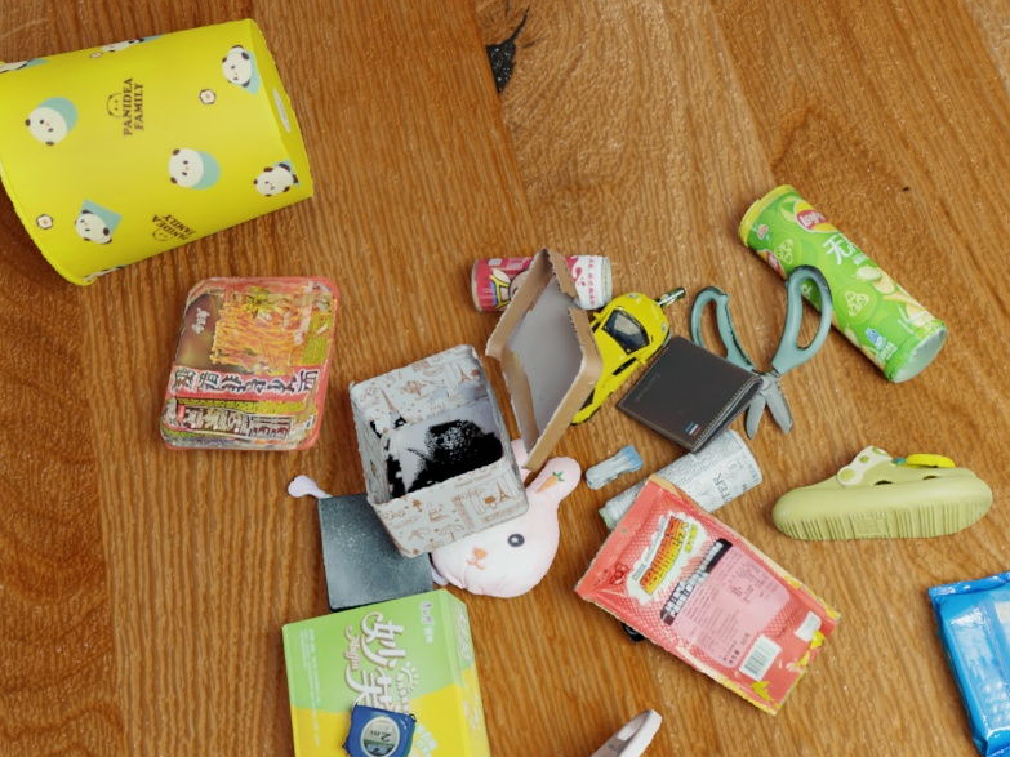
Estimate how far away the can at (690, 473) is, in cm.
108.5
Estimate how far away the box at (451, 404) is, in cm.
107.3
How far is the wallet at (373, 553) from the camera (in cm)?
110.9
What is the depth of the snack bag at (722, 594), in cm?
102.5
